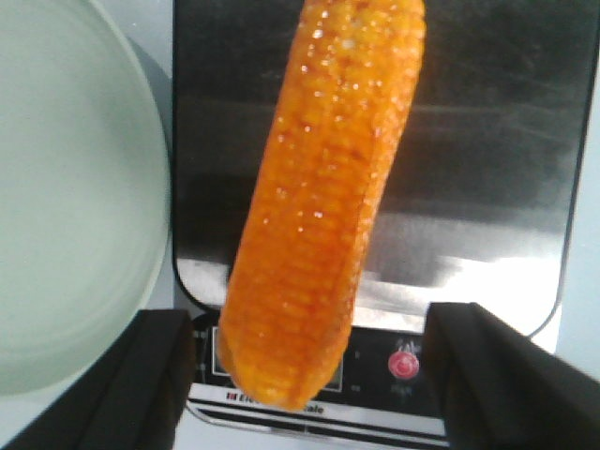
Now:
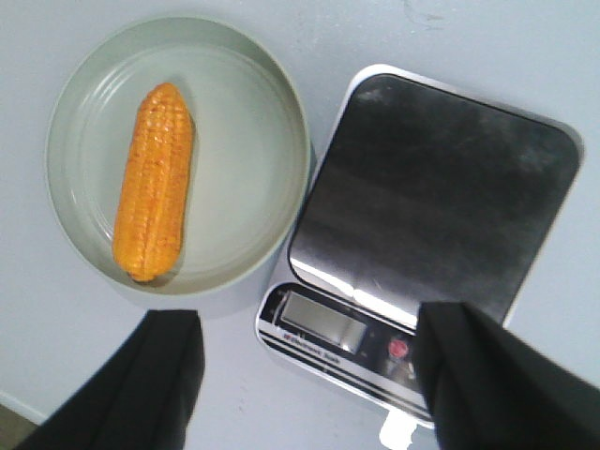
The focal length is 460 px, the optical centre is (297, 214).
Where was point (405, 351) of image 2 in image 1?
[415, 364]
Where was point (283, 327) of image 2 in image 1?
[220, 384]
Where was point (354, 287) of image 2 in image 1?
hidden
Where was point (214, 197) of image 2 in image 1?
[57, 219]
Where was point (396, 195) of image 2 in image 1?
hidden
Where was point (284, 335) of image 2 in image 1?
[227, 394]
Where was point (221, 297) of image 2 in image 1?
hidden
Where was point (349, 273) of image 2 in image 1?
hidden
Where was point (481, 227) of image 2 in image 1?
[479, 128]
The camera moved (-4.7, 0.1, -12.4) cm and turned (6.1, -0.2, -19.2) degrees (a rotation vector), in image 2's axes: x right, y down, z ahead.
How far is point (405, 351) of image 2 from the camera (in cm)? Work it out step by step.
Same point in image 1: (415, 364)
Lens distortion: small
Without the rotation = (415, 364) rotated by (-6.1, 0.2, 19.2) degrees = (355, 452)
Shift in y = 452 - 351 = 101 px
Pixels from centre = 452 - 214 = 238 px
Depth = (focal length * move down - pixels from centre * move ahead) / shift = (460 * 0.1 - 238 * (-12.4)) / 101 = (46 - (-2951.2)) / 101 = 2997.2 / 101 = 29.7 cm
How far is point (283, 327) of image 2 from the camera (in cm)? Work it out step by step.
Same point in image 1: (220, 384)
Lens distortion: small
Without the rotation = (220, 384) rotated by (-6.1, 0.2, 19.2) degrees = (156, 404)
Shift in x = 156 - 283 = -127 px
Pixels from centre = 156 - 297 = -141 px
Depth = (focal length * move right - pixels from centre * move ahead) / shift = (460 * (-4.7) - (-141) * (-12.4)) / (-127) = (-2162 - 1748.4) / (-127) = -3910.4 / (-127) = 30.8 cm
